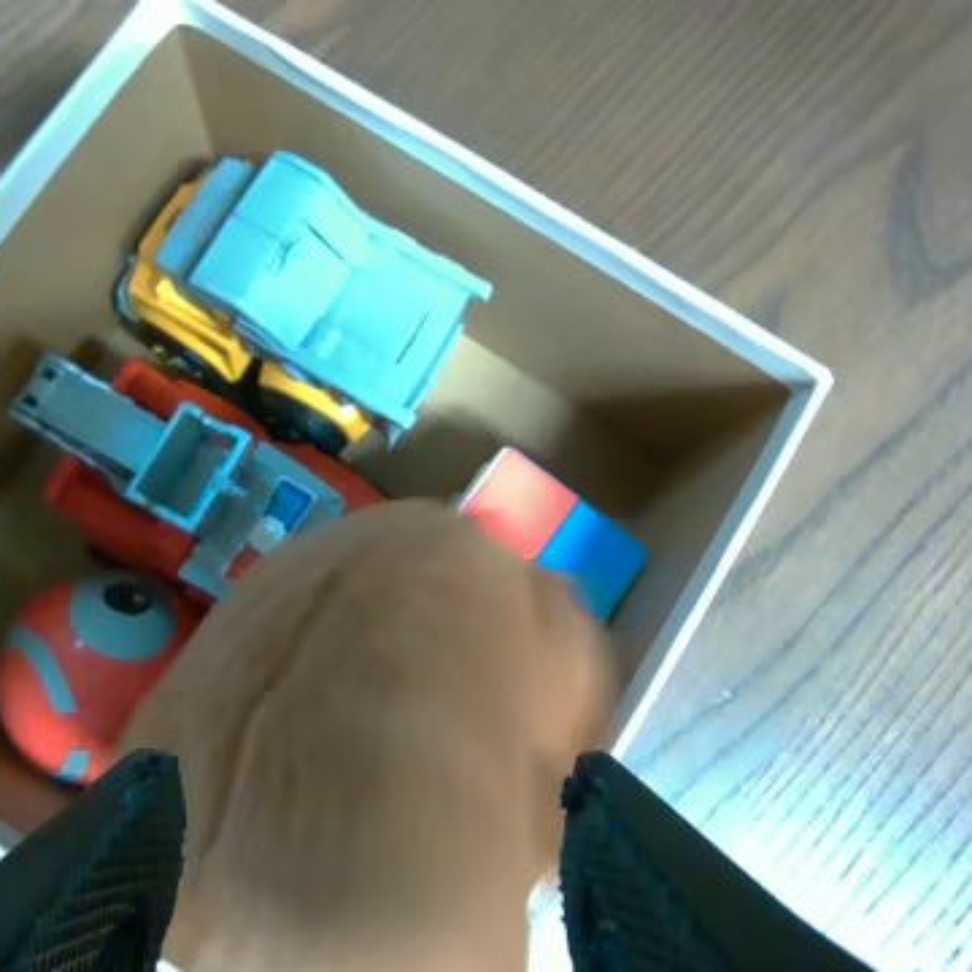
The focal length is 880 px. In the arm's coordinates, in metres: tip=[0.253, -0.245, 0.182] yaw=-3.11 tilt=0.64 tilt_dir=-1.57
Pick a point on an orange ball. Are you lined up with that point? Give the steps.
Orange ball: pixel (101, 630)
Going straight down, the gripper lands at: (338, 701)
Gap right in the picture ≈ -0.060 m
Gap up in the picture ≈ 0.021 m
Picture right, in the arm's axes = (cos(yaw), sin(yaw)) = (cos(-3.11), sin(-3.11)) = (-1.000, -0.032)
Picture up, in the arm's axes = (-sin(yaw), cos(yaw)) = (0.032, -1.000)
Move = gap right · picture right + gap up · picture up = -0.060 · (-1.000, -0.032) + 0.021 · (0.032, -1.000) = (0.061, -0.019) m
New position = tip + move = (0.253, -0.245) + (0.061, -0.019) = (0.314, -0.264) m
Distance to move = √(0.061² + (-0.019)²) = 0.064 m
Lined up (within 0.02 m)? 0.064 ≥ 0.02, so no
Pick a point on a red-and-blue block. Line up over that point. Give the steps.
Red-and-blue block: pixel (533, 514)
Going straight down, the gripper lands at: (338, 701)
Gap right in the picture ≈ 0.051 m
Gap up in the picture ≈ 0.053 m
Picture right, in the arm's axes = (cos(yaw), sin(yaw)) = (cos(-3.11), sin(-3.11)) = (-1.000, -0.032)
Picture up, in the arm's axes = (-sin(yaw), cos(yaw)) = (0.032, -1.000)
Move = gap right · picture right + gap up · picture up = 0.051 · (-1.000, -0.032) + 0.053 · (0.032, -1.000) = (-0.049, -0.055) m
New position = tip + move = (0.253, -0.245) + (-0.049, -0.055) = (0.204, -0.300) m
Distance to move = √((-0.049)² + (-0.055)²) = 0.074 m
Lined up before the move (within 0.02 m)? 0.074 ≥ 0.02, so no
